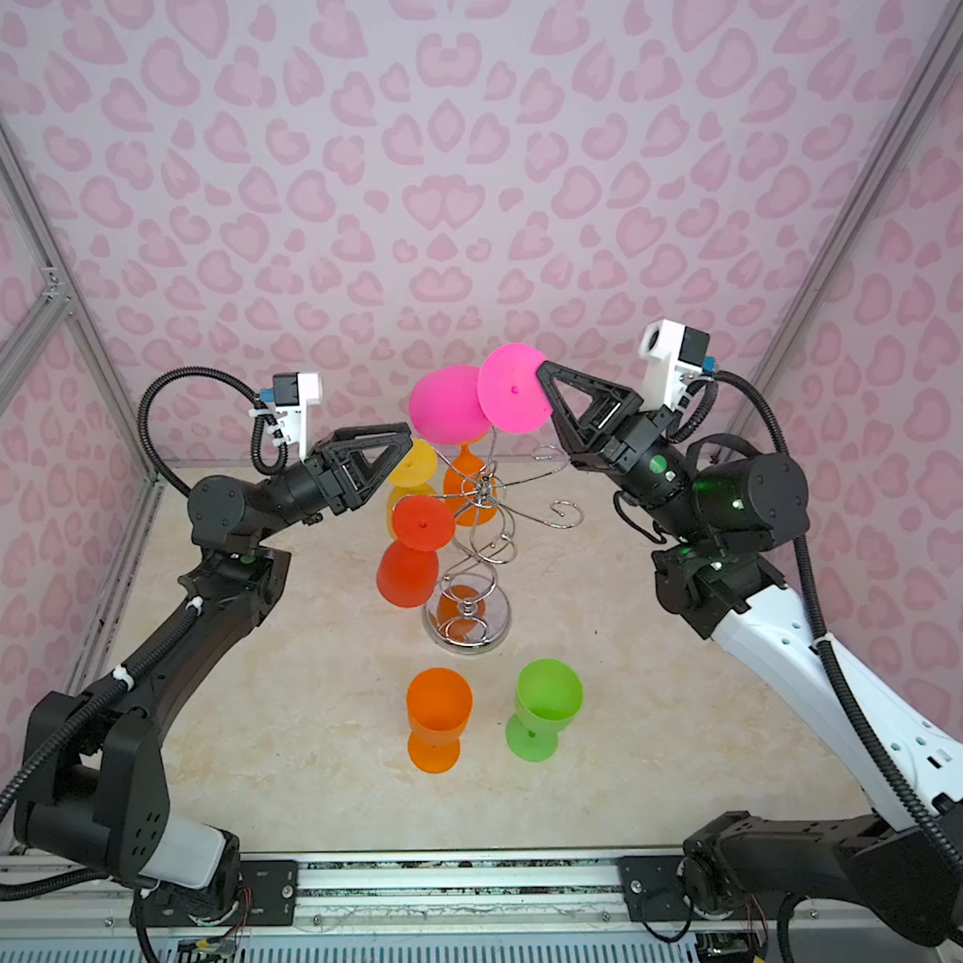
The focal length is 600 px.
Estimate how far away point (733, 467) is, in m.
0.464
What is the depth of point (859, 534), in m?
0.920
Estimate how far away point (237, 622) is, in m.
0.579
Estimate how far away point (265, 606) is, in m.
0.628
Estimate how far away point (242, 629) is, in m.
0.593
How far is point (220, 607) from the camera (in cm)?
56.4
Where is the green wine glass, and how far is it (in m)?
(549, 694), 0.798 m
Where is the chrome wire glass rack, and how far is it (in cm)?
(469, 614), 98.6 cm
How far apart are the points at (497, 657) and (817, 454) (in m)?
0.631
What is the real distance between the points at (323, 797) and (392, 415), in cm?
68.6
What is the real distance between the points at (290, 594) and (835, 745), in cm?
78.2
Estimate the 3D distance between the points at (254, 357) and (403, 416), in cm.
30.0
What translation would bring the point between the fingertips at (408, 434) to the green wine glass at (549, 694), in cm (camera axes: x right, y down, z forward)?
18.8, 32.3, 17.6
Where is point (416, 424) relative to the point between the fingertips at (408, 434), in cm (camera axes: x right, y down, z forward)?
1.0, -1.5, 3.2
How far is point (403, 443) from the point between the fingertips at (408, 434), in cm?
3.8
